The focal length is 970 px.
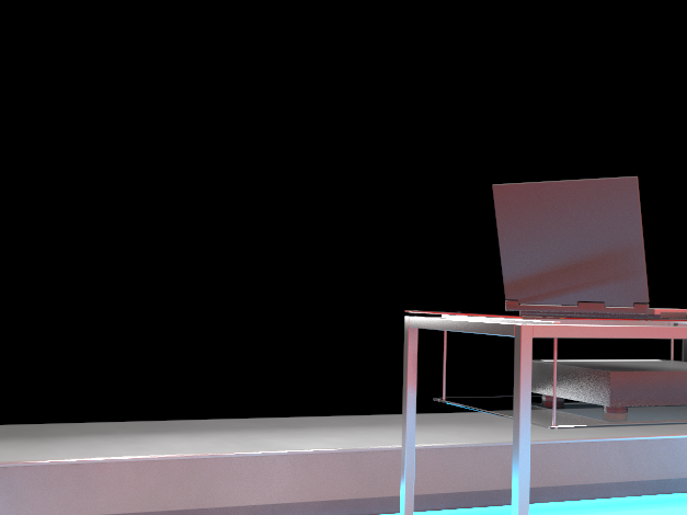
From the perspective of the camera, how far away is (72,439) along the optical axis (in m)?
3.10

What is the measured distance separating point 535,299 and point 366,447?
3.55 feet

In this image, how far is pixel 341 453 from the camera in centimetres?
298

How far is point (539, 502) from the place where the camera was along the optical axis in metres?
3.44

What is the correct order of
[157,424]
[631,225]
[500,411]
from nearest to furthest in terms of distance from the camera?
[631,225], [500,411], [157,424]

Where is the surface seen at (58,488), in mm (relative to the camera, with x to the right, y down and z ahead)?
(-772, 627, 2702)

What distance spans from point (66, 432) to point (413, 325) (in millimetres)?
1516

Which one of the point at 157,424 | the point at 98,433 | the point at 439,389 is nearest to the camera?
the point at 98,433

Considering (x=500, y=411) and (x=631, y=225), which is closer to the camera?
(x=631, y=225)

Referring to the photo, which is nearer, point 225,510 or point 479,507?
point 225,510

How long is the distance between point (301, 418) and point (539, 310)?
1.80m

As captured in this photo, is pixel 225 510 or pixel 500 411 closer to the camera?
pixel 500 411

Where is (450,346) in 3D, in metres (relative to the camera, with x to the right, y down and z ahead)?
(0.45, 0.37, 4.00)

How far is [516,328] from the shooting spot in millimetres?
1831

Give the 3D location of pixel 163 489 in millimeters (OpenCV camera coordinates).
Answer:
(-507, 657, 2795)

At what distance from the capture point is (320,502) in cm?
316

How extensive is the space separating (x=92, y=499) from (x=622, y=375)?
4.95 feet

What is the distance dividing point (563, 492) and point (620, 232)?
1.78m

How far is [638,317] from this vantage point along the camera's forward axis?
204 centimetres

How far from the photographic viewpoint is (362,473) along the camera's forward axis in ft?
9.85

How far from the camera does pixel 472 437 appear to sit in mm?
3291

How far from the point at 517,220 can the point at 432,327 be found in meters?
0.31

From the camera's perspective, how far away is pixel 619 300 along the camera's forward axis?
6.55 ft
